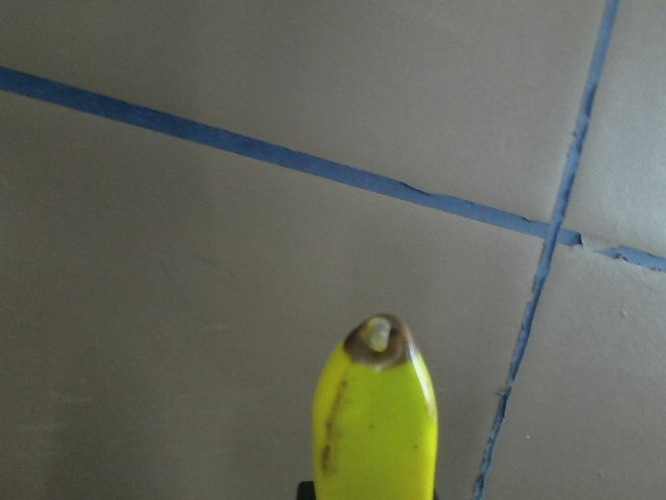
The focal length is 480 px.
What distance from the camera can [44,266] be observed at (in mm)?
234

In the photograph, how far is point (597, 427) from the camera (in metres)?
0.361

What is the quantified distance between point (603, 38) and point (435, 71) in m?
0.120

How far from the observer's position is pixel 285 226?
265 mm

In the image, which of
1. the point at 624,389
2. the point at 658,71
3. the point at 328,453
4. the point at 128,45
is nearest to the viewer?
the point at 328,453

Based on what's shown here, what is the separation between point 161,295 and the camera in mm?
253

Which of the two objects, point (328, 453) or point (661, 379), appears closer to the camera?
point (328, 453)

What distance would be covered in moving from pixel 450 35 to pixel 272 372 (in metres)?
0.217

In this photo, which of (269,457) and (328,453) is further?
(269,457)

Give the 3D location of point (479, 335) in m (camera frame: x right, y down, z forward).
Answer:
(0.095, 0.054, 0.315)

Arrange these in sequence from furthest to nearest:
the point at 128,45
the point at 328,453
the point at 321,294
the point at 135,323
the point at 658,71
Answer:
the point at 658,71 → the point at 321,294 → the point at 135,323 → the point at 128,45 → the point at 328,453

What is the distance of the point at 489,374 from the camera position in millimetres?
323

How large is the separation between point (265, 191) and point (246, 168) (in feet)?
0.052

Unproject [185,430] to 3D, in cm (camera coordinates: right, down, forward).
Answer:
(-8.2, 9.9, 26.9)

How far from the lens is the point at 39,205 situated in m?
0.229

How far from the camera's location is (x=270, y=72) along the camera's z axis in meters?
0.249

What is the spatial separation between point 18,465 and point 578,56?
39.4cm

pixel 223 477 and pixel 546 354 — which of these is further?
pixel 546 354

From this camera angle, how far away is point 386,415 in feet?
0.389

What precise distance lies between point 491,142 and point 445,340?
0.413 ft

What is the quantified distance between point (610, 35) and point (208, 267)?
287 mm

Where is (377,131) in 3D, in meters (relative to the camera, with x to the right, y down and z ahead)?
(0.025, -0.068, 0.271)

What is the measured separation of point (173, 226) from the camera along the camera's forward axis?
0.815 ft
